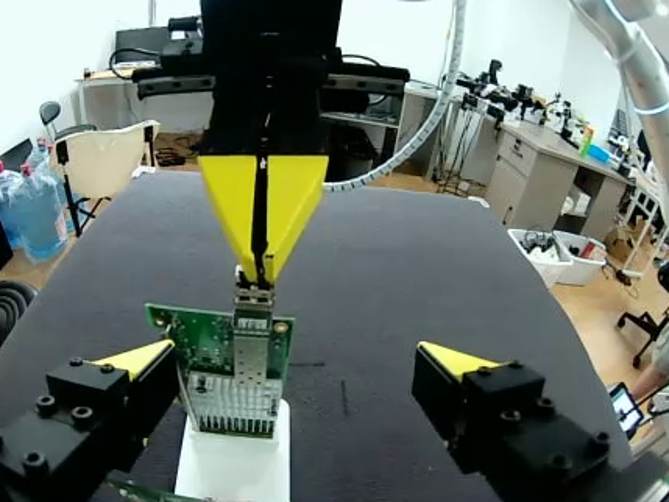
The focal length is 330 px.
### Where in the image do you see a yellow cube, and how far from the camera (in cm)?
I can't tell, because I don't see any yellow cube.

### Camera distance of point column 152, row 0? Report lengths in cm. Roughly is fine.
200cm

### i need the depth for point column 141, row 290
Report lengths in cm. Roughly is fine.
31cm

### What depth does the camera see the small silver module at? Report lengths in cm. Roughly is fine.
12cm

